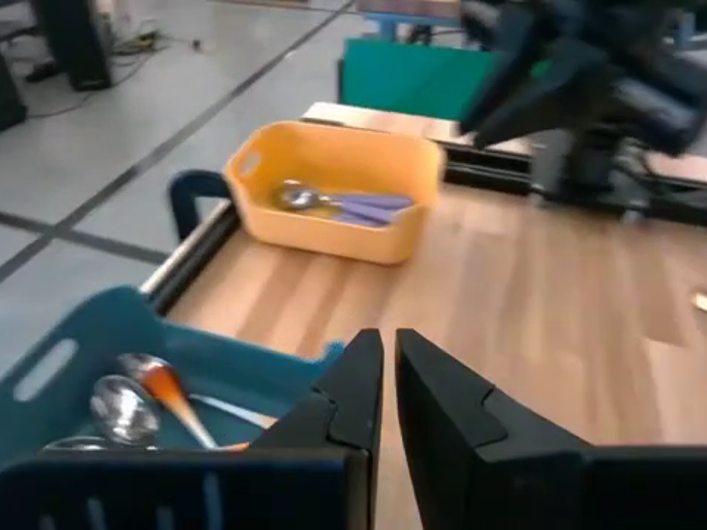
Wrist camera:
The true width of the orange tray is 20.5 cm.
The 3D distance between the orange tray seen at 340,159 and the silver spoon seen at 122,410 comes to 34.7 cm.
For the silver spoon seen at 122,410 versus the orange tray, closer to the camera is the silver spoon.
